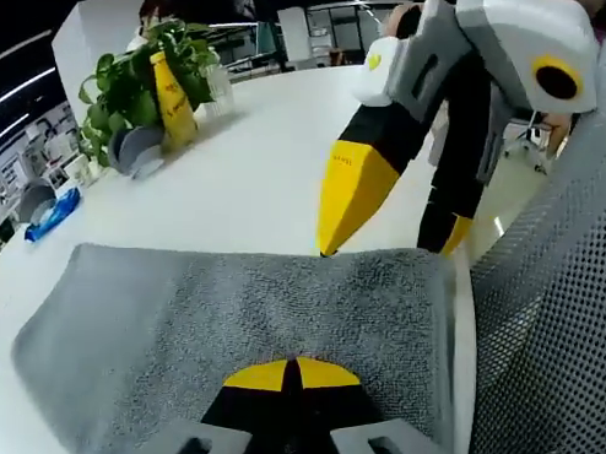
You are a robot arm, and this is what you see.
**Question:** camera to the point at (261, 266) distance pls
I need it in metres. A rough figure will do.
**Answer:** 0.16 metres

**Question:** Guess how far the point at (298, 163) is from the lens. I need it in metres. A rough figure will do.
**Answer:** 0.30 metres

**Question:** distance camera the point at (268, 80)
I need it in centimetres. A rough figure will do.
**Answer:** 116 centimetres

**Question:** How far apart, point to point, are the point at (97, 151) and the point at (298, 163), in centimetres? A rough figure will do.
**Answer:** 48 centimetres

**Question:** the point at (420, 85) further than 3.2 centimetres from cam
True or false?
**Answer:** true

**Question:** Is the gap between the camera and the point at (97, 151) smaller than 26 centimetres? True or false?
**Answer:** false

